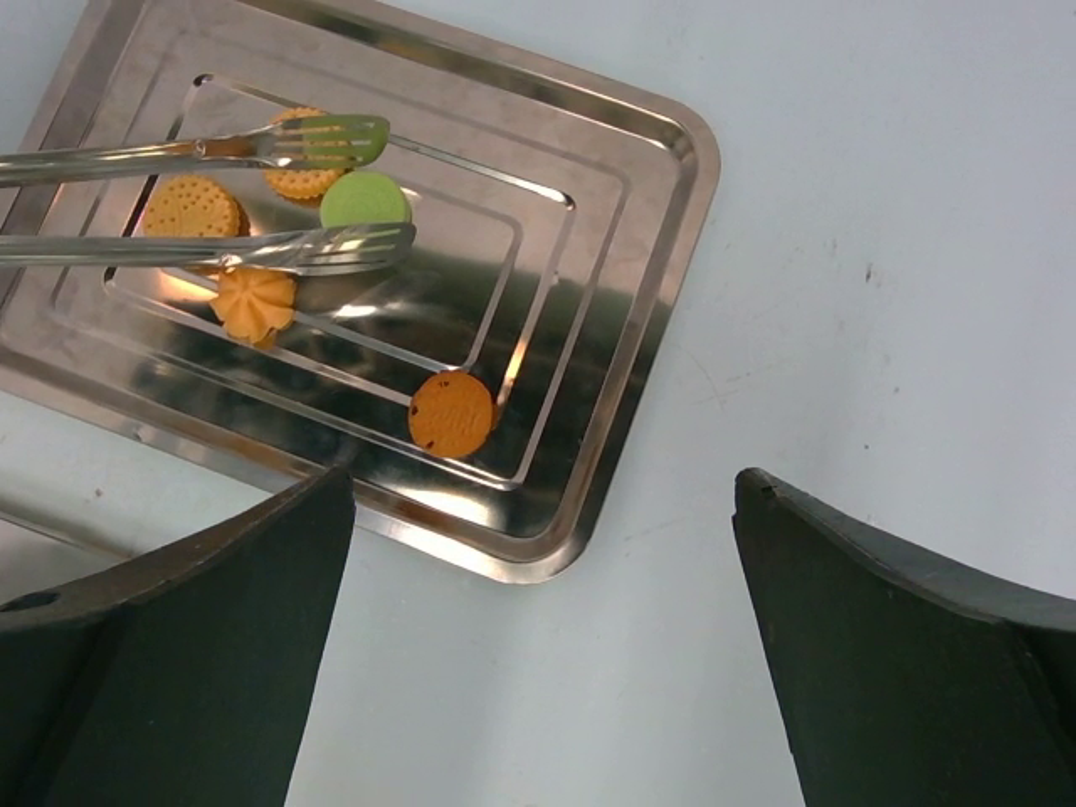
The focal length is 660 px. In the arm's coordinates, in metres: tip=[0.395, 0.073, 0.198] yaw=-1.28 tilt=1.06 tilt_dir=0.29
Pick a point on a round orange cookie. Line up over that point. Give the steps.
Round orange cookie: at (300, 185)
Spot straight below the gripper: (547, 505)
Offset right in the image ≈ -0.125 m
Offset up in the image ≈ 0.162 m
Image right, in the arm's axes = (cos(yaw), sin(yaw)) = (cos(-1.28), sin(-1.28)) = (0.287, -0.958)
Image up, in the arm's axes = (-sin(yaw), cos(yaw)) = (0.958, 0.287)
Move = offset right * image right + offset up * image up = -0.125 * (0.287, -0.958) + 0.162 * (0.958, 0.287) = (0.119, 0.166) m
Target = tip + move = (0.395, 0.073) + (0.119, 0.166) = (0.514, 0.239) m
Distance to move = sqrt(0.119^2 + 0.166^2) = 0.204 m
Already lined up (within 0.02 m)? 0.204 >= 0.02, so no
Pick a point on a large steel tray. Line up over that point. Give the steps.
Large steel tray: at (562, 184)
Spot straight below the gripper: (547, 505)
Offset right in the image ≈ 0.010 m
Offset up in the image ≈ 0.166 m
Image right, in the arm's axes = (cos(yaw), sin(yaw)) = (cos(-1.28), sin(-1.28)) = (0.287, -0.958)
Image up, in the arm's axes = (-sin(yaw), cos(yaw)) = (0.958, 0.287)
Move = offset right * image right + offset up * image up = 0.010 * (0.287, -0.958) + 0.166 * (0.958, 0.287) = (0.162, 0.038) m
Target = tip + move = (0.395, 0.073) + (0.162, 0.038) = (0.557, 0.111) m
Distance to move = sqrt(0.162^2 + 0.038^2) = 0.166 m
Already lined up (within 0.02 m)? 0.166 >= 0.02, so no
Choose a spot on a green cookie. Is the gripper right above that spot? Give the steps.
Green cookie: at (363, 197)
Spot straight below the gripper: (547, 505)
Offset right in the image ≈ -0.092 m
Offset up in the image ≈ 0.156 m
Image right, in the arm's axes = (cos(yaw), sin(yaw)) = (cos(-1.28), sin(-1.28)) = (0.287, -0.958)
Image up, in the arm's axes = (-sin(yaw), cos(yaw)) = (0.958, 0.287)
Move = offset right * image right + offset up * image up = -0.092 * (0.287, -0.958) + 0.156 * (0.958, 0.287) = (0.123, 0.133) m
Target = tip + move = (0.395, 0.073) + (0.123, 0.133) = (0.518, 0.206) m
Distance to move = sqrt(0.123^2 + 0.133^2) = 0.181 m
Lined up (within 0.02 m)? 0.181 >= 0.02, so no
